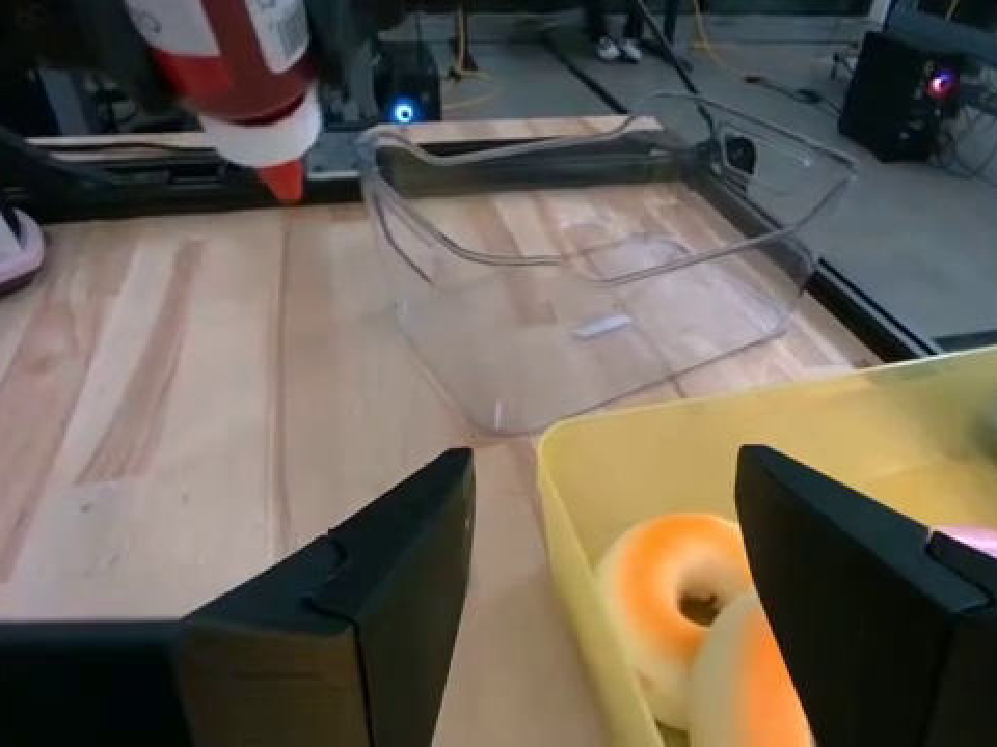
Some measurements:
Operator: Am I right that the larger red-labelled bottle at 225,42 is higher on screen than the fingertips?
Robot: Yes.
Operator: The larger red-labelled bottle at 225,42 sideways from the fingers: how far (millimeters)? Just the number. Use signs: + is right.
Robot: -77
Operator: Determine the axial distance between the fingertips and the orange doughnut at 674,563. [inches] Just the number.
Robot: 4.5
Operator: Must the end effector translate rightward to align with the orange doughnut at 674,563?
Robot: Yes.
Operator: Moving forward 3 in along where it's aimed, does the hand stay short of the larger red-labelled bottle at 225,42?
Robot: No.
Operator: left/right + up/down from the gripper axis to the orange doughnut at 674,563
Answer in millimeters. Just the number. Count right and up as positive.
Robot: [32, -101]
